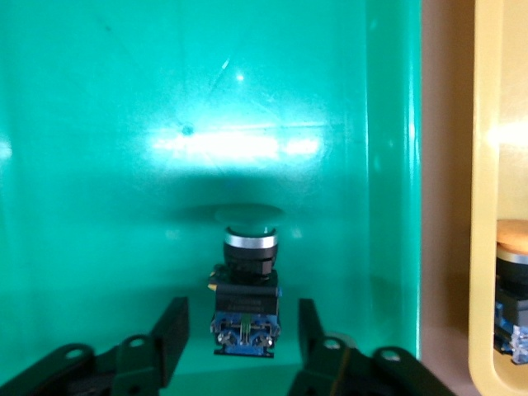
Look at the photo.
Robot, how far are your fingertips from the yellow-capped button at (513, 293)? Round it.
16 centimetres.

